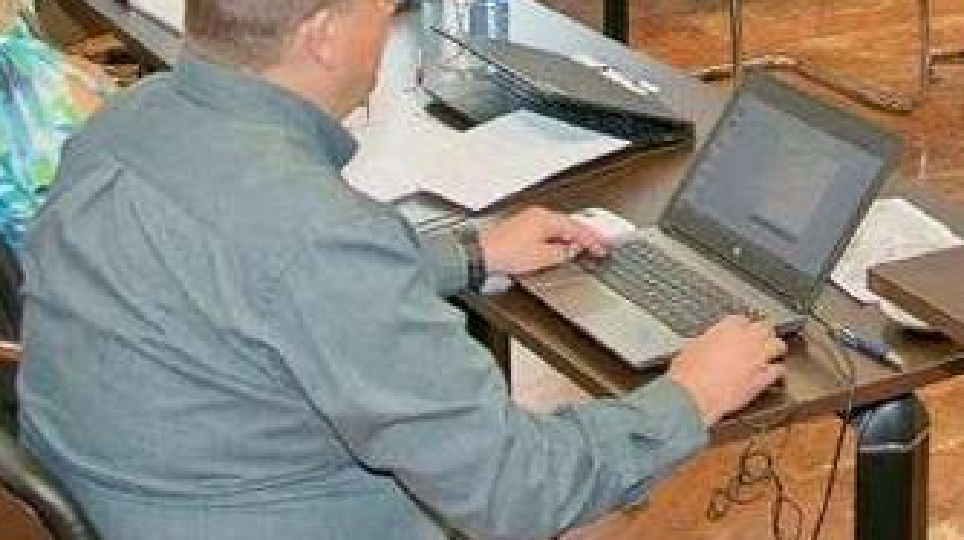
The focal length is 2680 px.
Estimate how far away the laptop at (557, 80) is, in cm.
395.1
